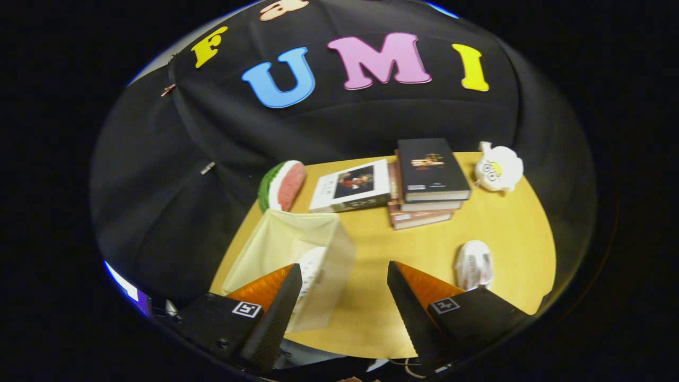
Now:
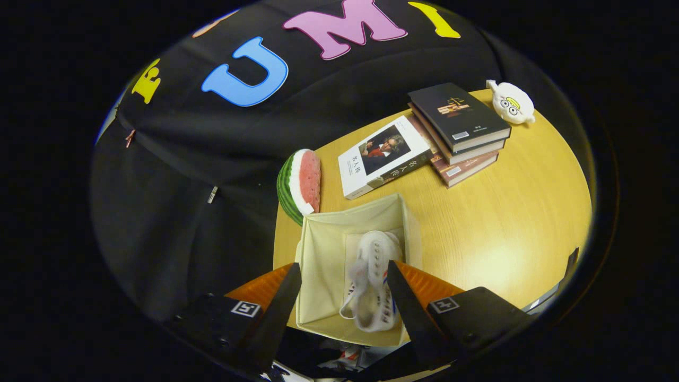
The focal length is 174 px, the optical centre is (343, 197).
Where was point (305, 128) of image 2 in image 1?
[305, 143]
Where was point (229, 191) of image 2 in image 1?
[222, 171]
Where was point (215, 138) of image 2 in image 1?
[232, 123]
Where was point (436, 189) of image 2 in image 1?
[384, 228]
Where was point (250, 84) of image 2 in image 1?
[279, 89]
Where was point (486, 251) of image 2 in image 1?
hidden
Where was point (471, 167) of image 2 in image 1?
[420, 218]
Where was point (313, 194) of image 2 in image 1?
[286, 199]
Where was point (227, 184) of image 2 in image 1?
[224, 164]
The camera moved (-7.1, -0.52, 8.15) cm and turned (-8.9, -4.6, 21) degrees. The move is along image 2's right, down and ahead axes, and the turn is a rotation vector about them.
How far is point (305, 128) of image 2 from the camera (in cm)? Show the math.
Match in image 1: (305, 143)
Lens distortion: too large to triangulate
Depth: about 71.9 cm
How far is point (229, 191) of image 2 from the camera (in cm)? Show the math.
Match in image 1: (222, 171)
Lens distortion: too large to triangulate
Depth: about 88.1 cm
